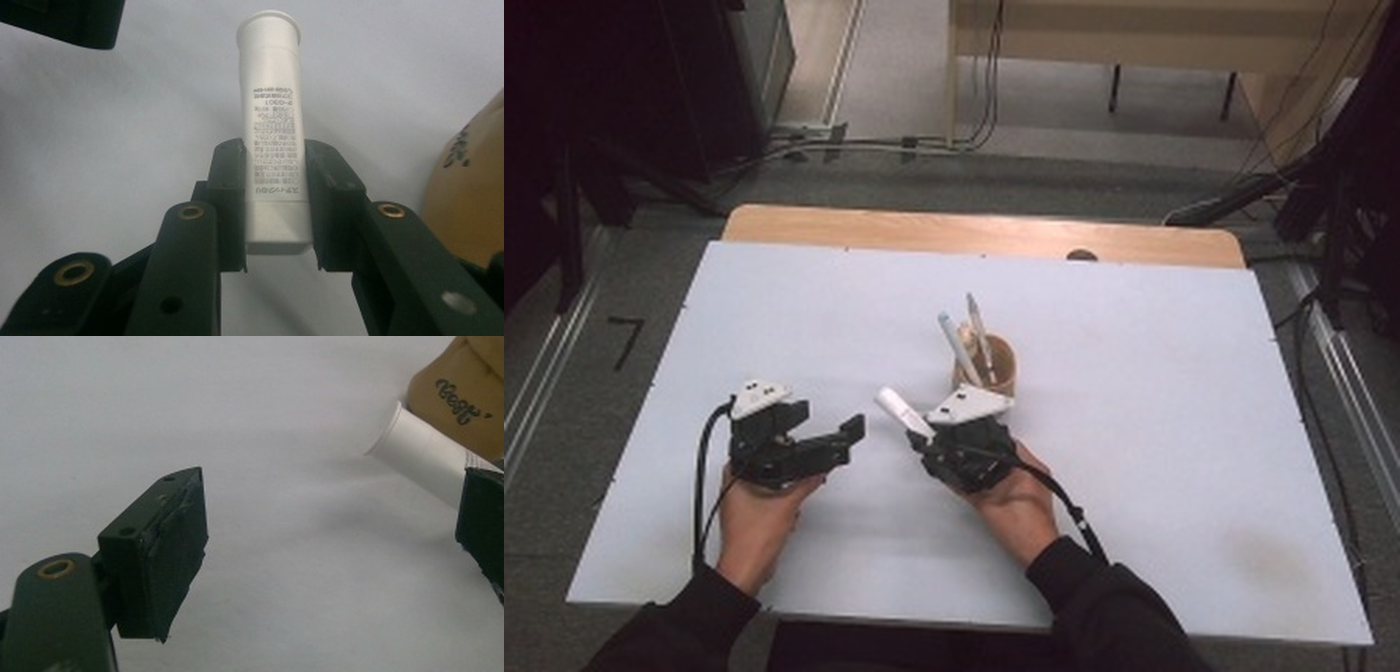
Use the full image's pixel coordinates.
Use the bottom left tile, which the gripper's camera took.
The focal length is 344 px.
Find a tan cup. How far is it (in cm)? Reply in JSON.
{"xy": [498, 395], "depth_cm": 18.5}
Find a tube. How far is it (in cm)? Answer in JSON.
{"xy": [420, 448], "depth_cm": 12.9}
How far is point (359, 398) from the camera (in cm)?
23.5
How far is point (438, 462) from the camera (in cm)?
13.1
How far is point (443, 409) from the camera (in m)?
0.212
